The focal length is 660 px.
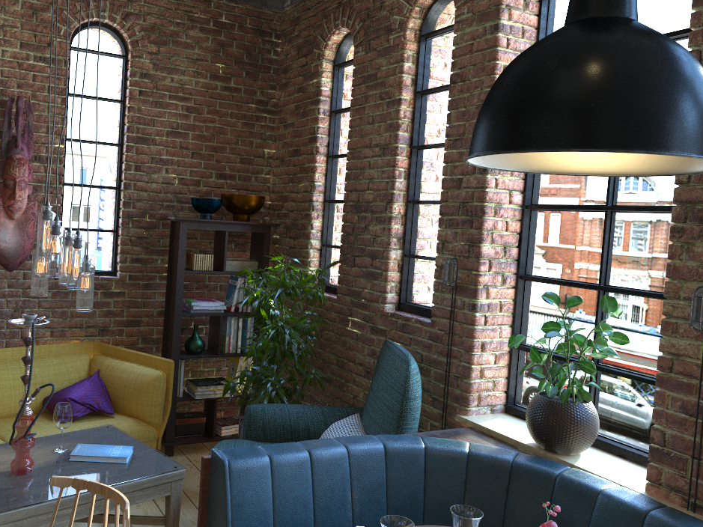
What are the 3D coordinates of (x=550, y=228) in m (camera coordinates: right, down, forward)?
(0.93, -0.17, 3.23)

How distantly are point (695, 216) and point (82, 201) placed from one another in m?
3.72

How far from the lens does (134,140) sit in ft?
14.8

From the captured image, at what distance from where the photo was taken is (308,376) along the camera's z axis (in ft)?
12.5

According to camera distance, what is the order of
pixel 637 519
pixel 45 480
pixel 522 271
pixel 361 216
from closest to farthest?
pixel 637 519
pixel 45 480
pixel 522 271
pixel 361 216

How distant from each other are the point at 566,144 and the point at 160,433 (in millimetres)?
3475

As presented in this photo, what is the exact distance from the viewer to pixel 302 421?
3602mm

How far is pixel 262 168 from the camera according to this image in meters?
5.08

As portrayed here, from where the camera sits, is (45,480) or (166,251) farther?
(166,251)

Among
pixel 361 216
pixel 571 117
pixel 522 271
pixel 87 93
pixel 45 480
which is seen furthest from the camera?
pixel 87 93

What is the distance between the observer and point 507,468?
8.79 feet

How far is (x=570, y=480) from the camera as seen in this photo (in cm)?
255

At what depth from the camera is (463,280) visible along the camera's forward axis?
329 centimetres

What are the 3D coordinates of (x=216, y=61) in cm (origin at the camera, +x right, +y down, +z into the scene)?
(-100, -150, 480)

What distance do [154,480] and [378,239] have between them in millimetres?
1806

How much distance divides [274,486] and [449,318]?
4.34 feet

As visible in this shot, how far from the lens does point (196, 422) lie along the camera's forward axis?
4670 mm

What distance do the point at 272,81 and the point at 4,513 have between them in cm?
361

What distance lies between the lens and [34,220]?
417cm

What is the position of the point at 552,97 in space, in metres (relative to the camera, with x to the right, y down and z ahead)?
(0.39, -0.32, 1.33)

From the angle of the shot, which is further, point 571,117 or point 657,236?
point 657,236

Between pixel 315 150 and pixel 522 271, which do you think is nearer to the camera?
pixel 522 271

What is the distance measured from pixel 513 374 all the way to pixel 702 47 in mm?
1668
